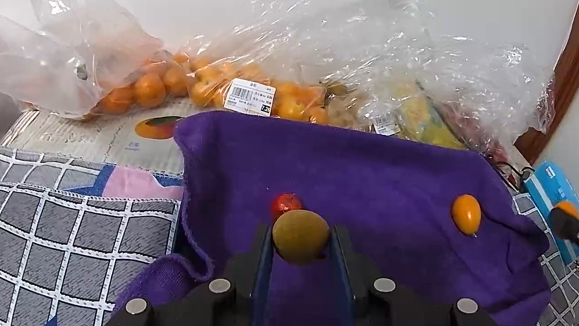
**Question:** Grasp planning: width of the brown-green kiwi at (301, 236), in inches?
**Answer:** The brown-green kiwi at (301, 236): about 0.9 in.

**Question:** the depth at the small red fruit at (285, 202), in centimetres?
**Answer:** About 20.6 cm.

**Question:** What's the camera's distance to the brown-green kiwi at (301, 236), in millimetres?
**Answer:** Looks like 108 mm.

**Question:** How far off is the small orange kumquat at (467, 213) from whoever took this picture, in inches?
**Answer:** Maybe 9.4 in.

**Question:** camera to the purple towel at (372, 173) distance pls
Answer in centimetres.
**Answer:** The purple towel at (372, 173) sits about 28.0 cm away.

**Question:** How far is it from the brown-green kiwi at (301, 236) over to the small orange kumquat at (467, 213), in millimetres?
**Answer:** Looks like 214 mm.

